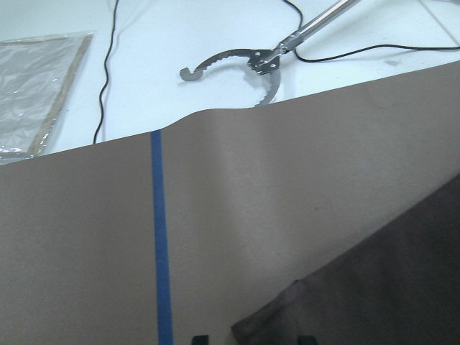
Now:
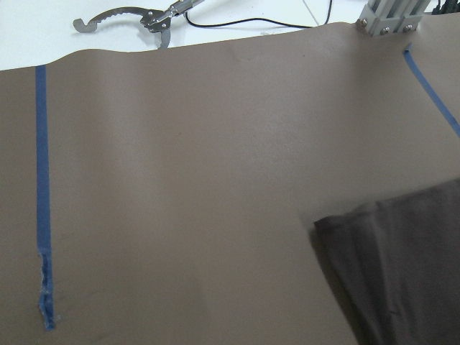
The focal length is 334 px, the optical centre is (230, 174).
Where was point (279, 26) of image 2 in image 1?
[407, 51]
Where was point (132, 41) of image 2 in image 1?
[239, 85]
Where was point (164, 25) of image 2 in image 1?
[273, 65]
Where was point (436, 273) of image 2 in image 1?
out of view
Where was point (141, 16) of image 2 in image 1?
[247, 58]
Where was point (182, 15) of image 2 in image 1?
[292, 51]
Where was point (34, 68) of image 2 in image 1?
[150, 135]
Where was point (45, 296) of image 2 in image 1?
out of view
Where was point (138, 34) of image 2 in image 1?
[244, 77]
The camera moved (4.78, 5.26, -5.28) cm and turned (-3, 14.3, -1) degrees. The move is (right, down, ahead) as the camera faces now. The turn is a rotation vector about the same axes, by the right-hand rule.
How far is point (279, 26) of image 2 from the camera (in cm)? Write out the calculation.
Match in image 1: (407, 51)
Lens distortion: small
Without the rotation = (407, 51) rotated by (3, -14.3, 1) degrees = (315, 45)
Disparity in x = 315 - 279 = 36 px
Pixels from centre = 315 - 230 = 85 px
Depth = (focal length × move right - pixels from centre × move ahead) / disparity = (334 × 4.78 - 85 × (-5.28)) / 36 = (1596.52 - (-448.8)) / 36 = 2045.32 / 36 = 56.8 cm
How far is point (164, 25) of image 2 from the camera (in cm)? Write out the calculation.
Match in image 1: (273, 65)
Lens distortion: small
Without the rotation = (273, 65) rotated by (3, -14.3, 1) degrees = (191, 45)
Disparity in x = 191 - 164 = 27 px
Pixels from centre = 191 - 230 = -39 px
Depth = (focal length × move right - pixels from centre × move ahead) / disparity = (334 × 4.78 - (-39) × (-5.28)) / 27 = (1596.52 - 205.92) / 27 = 1390.6 / 27 = 51.5 cm
